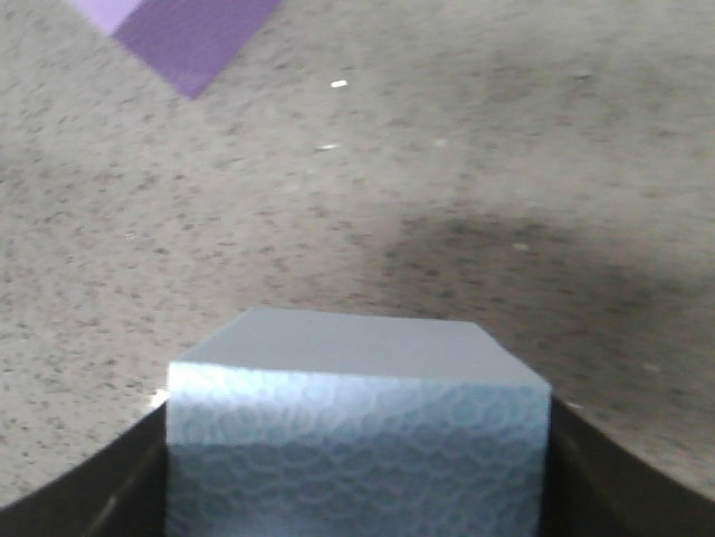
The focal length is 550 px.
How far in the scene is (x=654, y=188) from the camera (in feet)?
0.677

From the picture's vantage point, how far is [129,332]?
0.740 feet

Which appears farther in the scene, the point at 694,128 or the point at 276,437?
the point at 694,128

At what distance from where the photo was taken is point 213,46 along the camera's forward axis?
0.699ft

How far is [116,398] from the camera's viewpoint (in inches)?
8.81

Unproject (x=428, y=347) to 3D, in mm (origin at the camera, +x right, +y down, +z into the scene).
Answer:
(15, 18, 111)

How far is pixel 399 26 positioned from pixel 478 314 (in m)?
0.119

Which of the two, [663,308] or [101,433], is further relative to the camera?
[101,433]

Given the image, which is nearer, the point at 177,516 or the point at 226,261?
the point at 177,516

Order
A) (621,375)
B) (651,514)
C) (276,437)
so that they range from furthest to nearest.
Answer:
(621,375)
(276,437)
(651,514)

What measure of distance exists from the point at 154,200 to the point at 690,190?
0.682 ft

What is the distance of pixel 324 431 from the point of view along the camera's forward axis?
0.288ft

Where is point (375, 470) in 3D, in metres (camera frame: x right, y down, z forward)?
(0.004, 0.034, 0.088)

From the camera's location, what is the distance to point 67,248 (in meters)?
0.231

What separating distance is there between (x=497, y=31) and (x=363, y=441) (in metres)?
0.183

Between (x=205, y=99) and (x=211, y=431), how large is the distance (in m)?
0.173

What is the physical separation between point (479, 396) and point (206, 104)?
0.183 m

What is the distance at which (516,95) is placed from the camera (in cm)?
21.5

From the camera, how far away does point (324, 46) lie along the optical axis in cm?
22.5

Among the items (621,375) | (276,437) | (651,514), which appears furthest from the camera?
(621,375)

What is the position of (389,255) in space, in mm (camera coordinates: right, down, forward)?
(14, 0, 215)

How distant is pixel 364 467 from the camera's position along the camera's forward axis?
0.289 ft

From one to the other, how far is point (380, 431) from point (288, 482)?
0.017 meters
